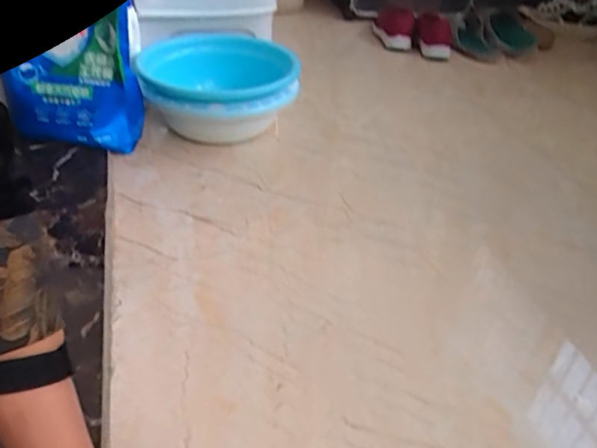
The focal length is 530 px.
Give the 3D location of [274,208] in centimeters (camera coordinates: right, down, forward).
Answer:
(-3.7, -2.4, 82.0)

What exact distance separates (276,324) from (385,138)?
20.53 inches

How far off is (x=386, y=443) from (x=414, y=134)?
664 mm

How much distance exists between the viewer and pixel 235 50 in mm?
1008

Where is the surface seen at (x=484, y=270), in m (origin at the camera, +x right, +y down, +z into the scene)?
(0.266, 0.067, 0.758)

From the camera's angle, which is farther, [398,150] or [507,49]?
[507,49]

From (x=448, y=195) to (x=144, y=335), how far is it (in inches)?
20.85

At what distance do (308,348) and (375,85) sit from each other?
75.5 centimetres

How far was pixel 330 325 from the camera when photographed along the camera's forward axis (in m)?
0.645

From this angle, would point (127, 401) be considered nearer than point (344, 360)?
Yes

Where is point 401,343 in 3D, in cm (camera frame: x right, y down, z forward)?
(12.3, 14.2, 63.3)

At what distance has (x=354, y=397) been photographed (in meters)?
0.565

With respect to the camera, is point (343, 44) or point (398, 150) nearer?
point (398, 150)

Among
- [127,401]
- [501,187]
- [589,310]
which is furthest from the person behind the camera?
[501,187]

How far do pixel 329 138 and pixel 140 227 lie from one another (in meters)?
0.417

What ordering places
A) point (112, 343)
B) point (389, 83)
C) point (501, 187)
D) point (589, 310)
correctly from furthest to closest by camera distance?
1. point (389, 83)
2. point (501, 187)
3. point (589, 310)
4. point (112, 343)

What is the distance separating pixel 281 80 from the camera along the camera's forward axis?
3.027ft

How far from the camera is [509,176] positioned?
36.79 inches

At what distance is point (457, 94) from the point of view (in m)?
1.166

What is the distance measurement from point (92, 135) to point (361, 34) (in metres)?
0.826

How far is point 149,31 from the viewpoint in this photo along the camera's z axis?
1052mm

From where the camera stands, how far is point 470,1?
1.397 m

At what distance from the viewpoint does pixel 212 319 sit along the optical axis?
638 millimetres
